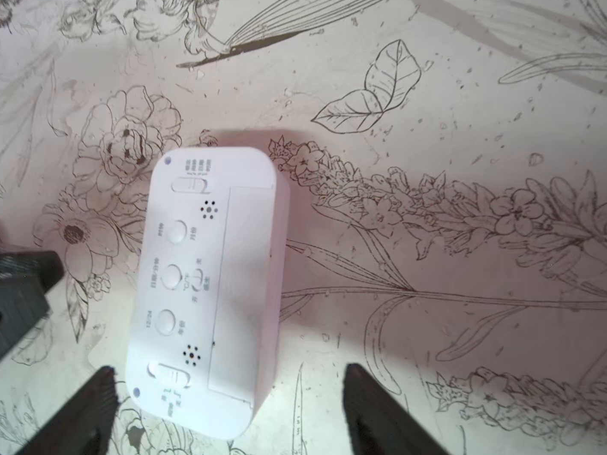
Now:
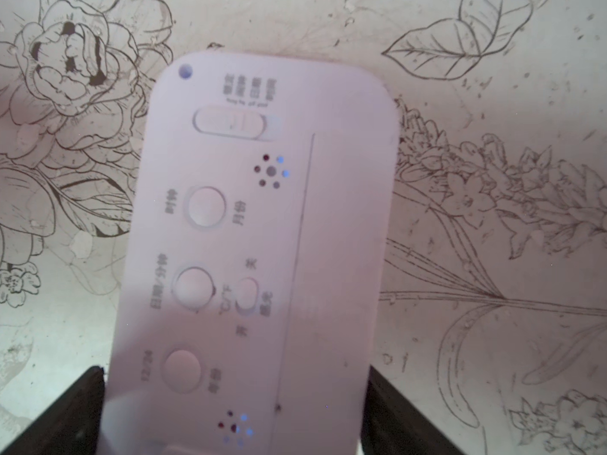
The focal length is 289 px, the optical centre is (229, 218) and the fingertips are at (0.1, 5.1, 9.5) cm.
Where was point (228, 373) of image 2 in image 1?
[188, 323]
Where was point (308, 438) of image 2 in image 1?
[231, 362]
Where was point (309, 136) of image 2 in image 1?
[228, 189]
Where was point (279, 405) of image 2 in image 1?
[214, 342]
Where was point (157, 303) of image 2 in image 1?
[153, 284]
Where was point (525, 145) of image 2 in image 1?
[423, 172]
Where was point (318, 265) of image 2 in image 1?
[235, 261]
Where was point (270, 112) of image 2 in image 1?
[208, 178]
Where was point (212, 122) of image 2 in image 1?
[180, 186]
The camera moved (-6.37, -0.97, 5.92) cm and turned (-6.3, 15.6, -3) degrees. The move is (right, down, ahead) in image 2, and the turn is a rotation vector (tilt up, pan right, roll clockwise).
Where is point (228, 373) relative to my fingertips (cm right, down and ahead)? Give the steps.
Same point in image 1: (188, 323)
Lens distortion: small
Without the rotation = (188, 323) rotated by (6.3, -15.6, 3) degrees = (100, 291)
Shift in x = 100 - 228 = -128 px
Pixels from centre = 100 - 229 = -129 px
Depth = (focal length * move right - pixels from centre * move ahead) / shift = (289 * (-6.37) - (-129) * 5.92) / (-128) = (-1840.93 - (-763.68)) / (-128) = -1077.25 / (-128) = 8.4 cm
Right of the camera ~ 0.0 cm
Down from the camera ~ 4.2 cm
From the fingertips = (right, down, depth) - fingertips = (0.0, 4.2, 8.4) - (0.1, 5.1, 9.5) = (-0.1, -0.9, -1.1) cm
Would the fingertips close on that exact spot? maybe
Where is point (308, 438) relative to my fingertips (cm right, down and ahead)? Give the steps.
Same point in image 1: (231, 362)
Lens distortion: small
Without the rotation = (231, 362) rotated by (6.3, -15.6, 3) degrees = (145, 327)
Shift in x = 145 - 308 = -163 px
Pixels from centre = 145 - 229 = -84 px
Depth = (focal length * move right - pixels from centre * move ahead) / shift = (289 * (-6.37) - (-84) * 5.92) / (-163) = (-1840.93 - (-497.28)) / (-163) = -1343.65 / (-163) = 8.2 cm
Right of the camera ~ 2.2 cm
Down from the camera ~ 5.8 cm
From the fingertips = (right, down, depth) - fingertips = (2.2, 5.8, 8.2) - (0.1, 5.1, 9.5) = (2.1, 0.7, -1.3) cm
Would the fingertips close on that exact spot? maybe
